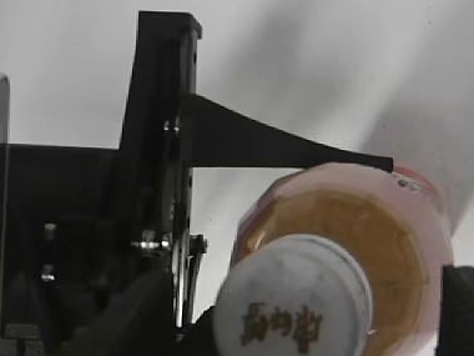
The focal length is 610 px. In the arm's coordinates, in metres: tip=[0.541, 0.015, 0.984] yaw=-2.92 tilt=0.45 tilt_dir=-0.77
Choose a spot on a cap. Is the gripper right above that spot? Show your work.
Cap: pixel (293, 334)
Spot straight below the gripper: (309, 315)
Error right in the picture ~ -0.002 m
Error up in the picture ~ -0.003 m
Picture right, in the arm's axes = (cos(yaw), sin(yaw)) = (cos(-2.92), sin(-2.92)) = (-0.976, -0.220)
Picture up, in the arm's axes = (-sin(yaw), cos(yaw)) = (0.220, -0.976)
Move = error right * picture right + error up * picture up = -0.002 * (-0.976, -0.220) + (-0.003) * (0.220, -0.976) = (0.001, 0.003) m
Goal = tip + move = (0.541, 0.015) + (0.001, 0.003) = (0.542, 0.018) m
Distance to move = sqrt(0.001**2 + 0.003**2) = 0.003 m
Lined up (within 0.02 m)? 0.003 < 0.02, so yes
